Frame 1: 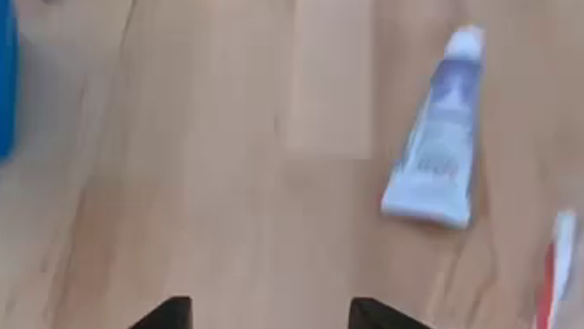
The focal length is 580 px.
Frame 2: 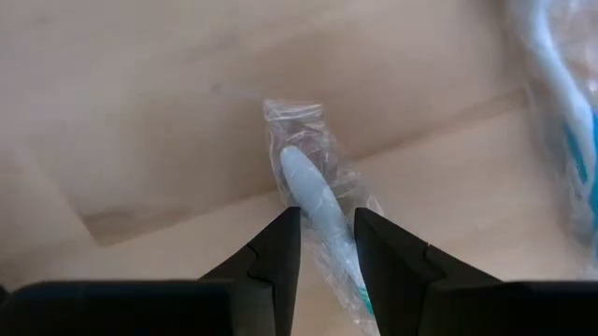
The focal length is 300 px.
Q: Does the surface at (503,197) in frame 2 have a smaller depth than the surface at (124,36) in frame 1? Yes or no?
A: Yes
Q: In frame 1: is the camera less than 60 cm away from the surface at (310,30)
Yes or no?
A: Yes
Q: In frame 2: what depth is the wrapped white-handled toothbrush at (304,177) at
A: 10.6 cm
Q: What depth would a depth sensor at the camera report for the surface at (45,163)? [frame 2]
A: 10.5 cm
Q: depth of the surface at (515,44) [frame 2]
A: 10.3 cm
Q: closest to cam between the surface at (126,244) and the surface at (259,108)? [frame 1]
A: The surface at (126,244)
